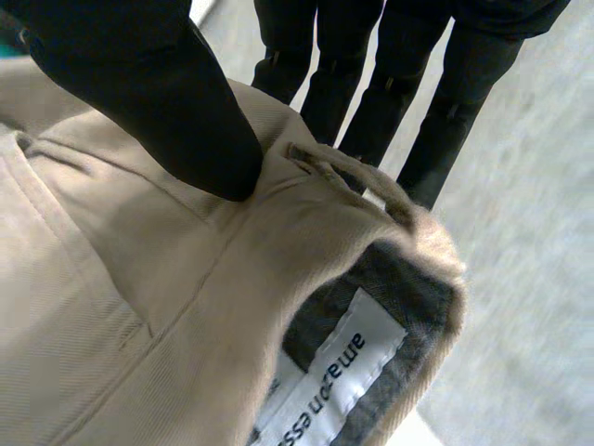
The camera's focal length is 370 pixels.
- I'd like to know which is nearer the camera: the spot at (251, 68) or the spot at (463, 432).
- The spot at (463, 432).
- How far is the spot at (540, 116) from me, looking through this camera?
- About 50.2 cm.
- Distance of the spot at (460, 360) relative to the spot at (505, 149)?
- About 31.2 cm.
- How far would I have to move to get from the spot at (463, 432) to the spot at (540, 116) in a straight line?
- About 45.8 cm.
- Please give distance of the spot at (251, 68) from the spot at (545, 291).
- About 65.9 cm.
- the depth at the spot at (565, 247)?
- About 47.7 cm.
- Camera distance of the spot at (505, 149)?
- About 52.1 cm.
